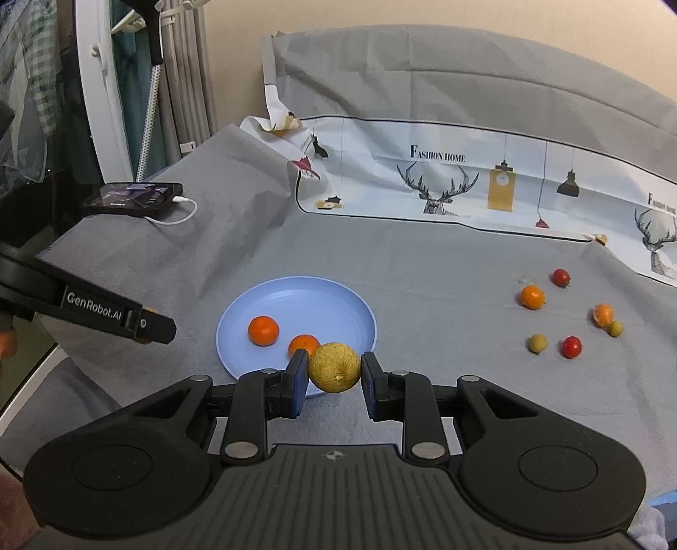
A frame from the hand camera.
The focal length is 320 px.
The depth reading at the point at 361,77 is 62 centimeters.
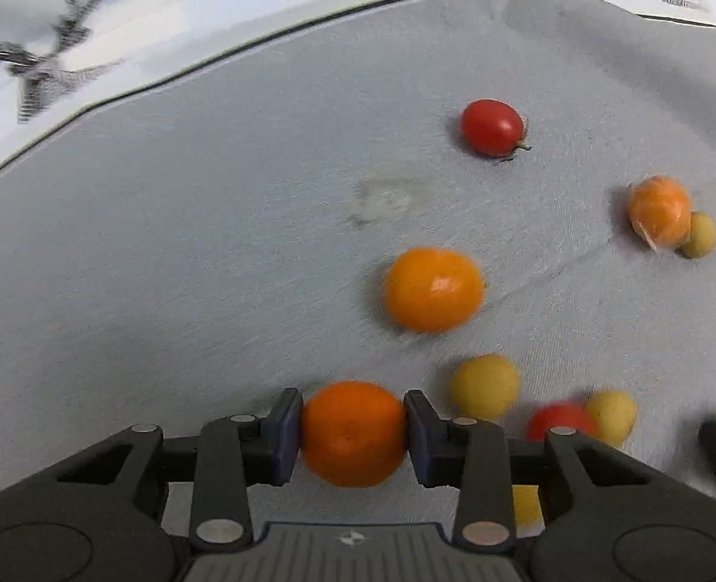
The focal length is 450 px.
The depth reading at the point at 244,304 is 19 centimeters.
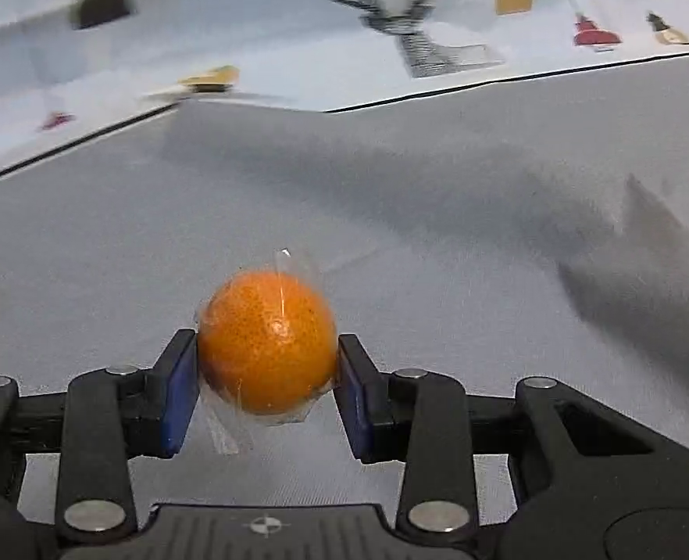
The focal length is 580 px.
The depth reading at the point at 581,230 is 32 centimeters.
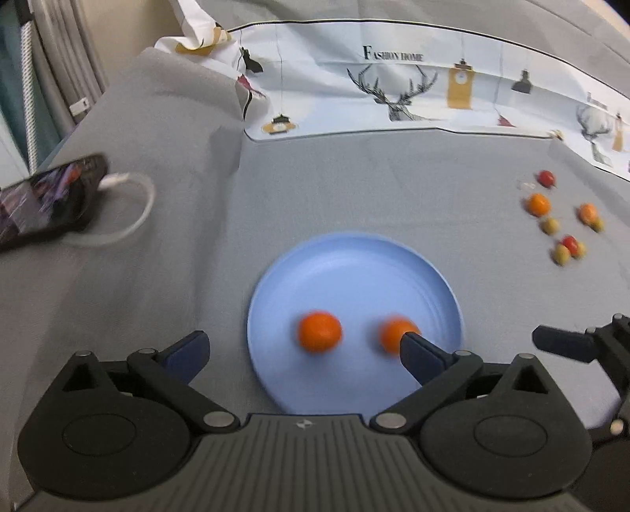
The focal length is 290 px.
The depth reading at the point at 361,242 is 31 centimeters.
